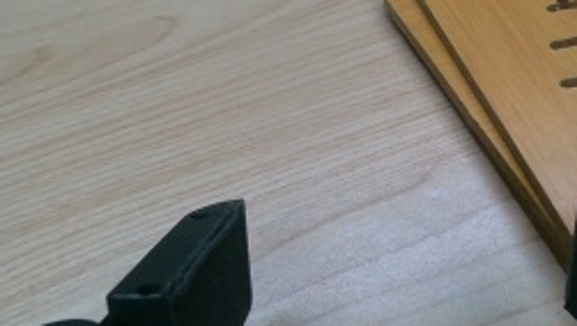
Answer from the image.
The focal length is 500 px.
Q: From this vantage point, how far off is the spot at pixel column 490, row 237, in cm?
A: 11.9 centimetres from the camera.
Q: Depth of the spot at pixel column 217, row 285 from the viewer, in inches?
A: That's 3.2 inches.
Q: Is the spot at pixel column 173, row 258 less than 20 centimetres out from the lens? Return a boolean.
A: true
